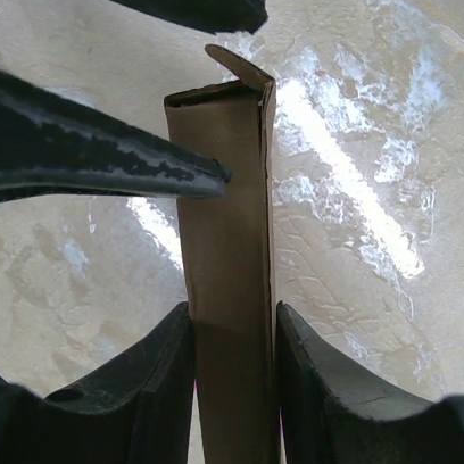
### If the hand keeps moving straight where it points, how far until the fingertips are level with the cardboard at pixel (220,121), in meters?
Roughly 0.014 meters.

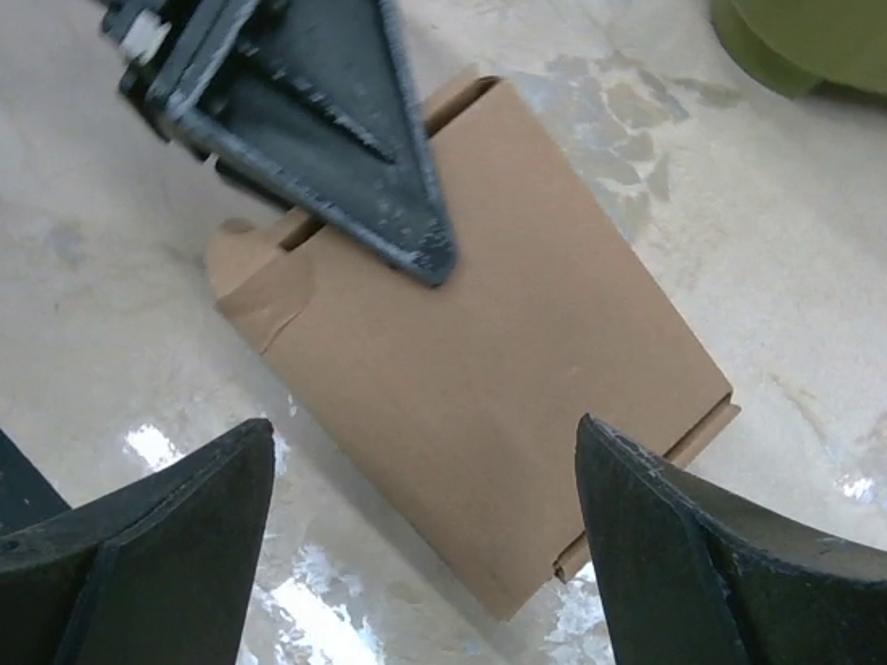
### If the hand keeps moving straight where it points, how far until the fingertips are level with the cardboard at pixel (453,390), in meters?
Roughly 0.033 meters.

